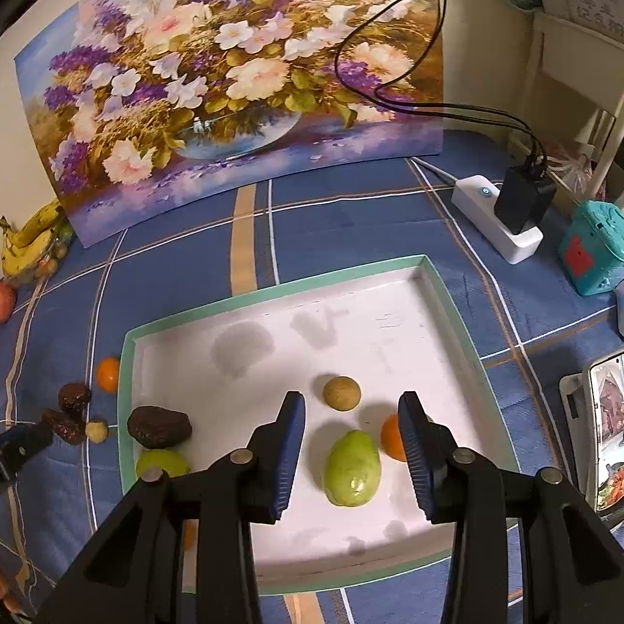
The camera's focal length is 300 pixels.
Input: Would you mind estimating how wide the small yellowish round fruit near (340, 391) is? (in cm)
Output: About 2.6 centimetres across.
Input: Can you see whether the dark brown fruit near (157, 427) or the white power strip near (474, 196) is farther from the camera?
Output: The white power strip is deeper.
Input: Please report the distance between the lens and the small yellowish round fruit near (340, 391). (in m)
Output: It's roughly 0.207 metres from the lens.
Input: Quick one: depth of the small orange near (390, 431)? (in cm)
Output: I'd estimate 19.0 centimetres.
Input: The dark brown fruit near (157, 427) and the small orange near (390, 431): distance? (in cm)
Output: Estimated: 17.6 centimetres.
